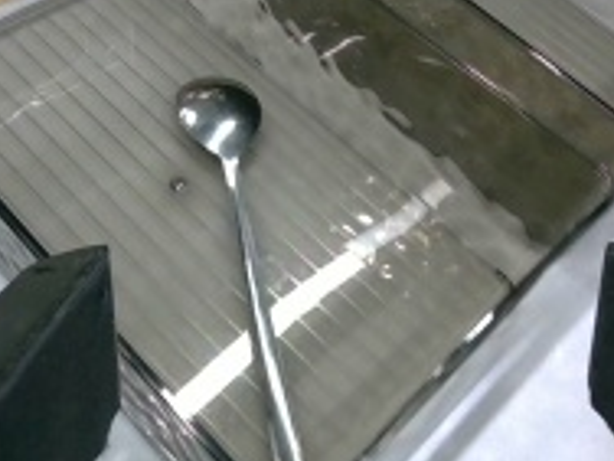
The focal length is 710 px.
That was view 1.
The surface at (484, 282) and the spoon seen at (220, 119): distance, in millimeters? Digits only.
133
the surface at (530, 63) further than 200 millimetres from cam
yes
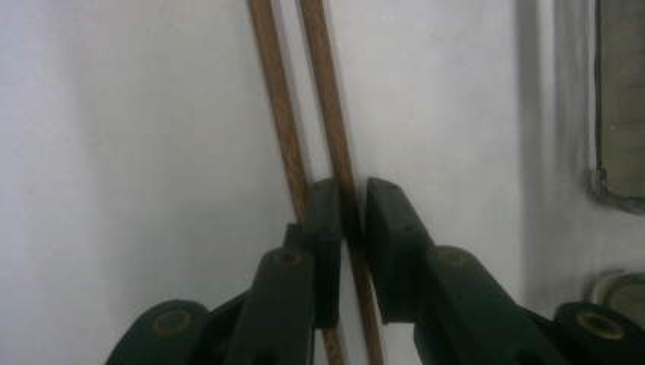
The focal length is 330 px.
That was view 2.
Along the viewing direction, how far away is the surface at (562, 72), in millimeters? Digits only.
106
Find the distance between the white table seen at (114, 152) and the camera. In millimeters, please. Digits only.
106
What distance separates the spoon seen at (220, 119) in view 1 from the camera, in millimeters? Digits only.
313
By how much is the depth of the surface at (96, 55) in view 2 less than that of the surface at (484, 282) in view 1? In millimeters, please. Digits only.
191
